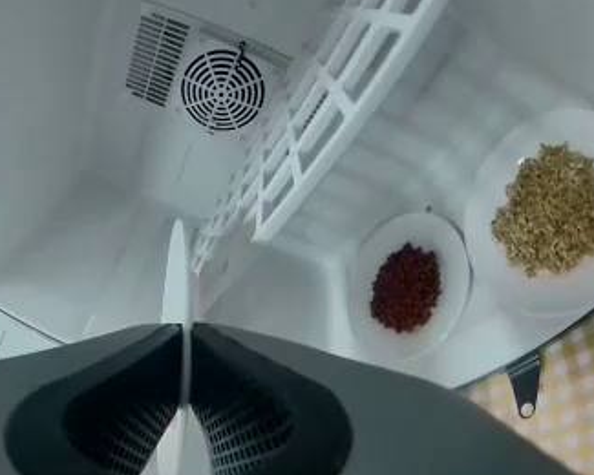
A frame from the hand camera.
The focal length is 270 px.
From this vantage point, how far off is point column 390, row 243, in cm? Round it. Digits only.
33
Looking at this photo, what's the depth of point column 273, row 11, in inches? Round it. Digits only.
8
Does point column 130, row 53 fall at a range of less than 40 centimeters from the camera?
yes
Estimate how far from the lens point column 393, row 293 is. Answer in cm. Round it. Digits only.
31
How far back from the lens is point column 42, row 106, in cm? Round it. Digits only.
14
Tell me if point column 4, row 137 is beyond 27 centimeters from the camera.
no
